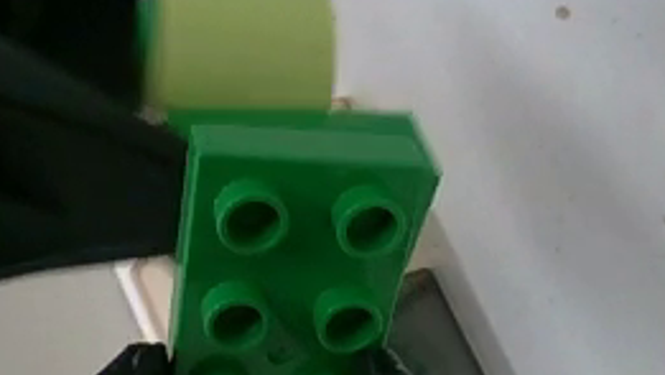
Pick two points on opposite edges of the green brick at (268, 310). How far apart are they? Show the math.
Physical span ≈ 3.0 cm
Edges: (173, 303), (389, 320)
Span in the image = √((389 − 173)² + (320 − 303)²) = 217 px
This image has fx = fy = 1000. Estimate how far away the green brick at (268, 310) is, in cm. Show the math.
Distance from the camera = focal length × physical span / span in the image = 1000 × 3.0 / 217 = 13.8 cm
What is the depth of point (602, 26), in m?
0.292
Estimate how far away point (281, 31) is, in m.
0.179
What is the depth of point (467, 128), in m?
0.357
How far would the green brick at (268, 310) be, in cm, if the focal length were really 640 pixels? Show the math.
Distance from the camera = focal length × physical span / span in the image = 640 × 3.0 / 217 = 8.8 cm
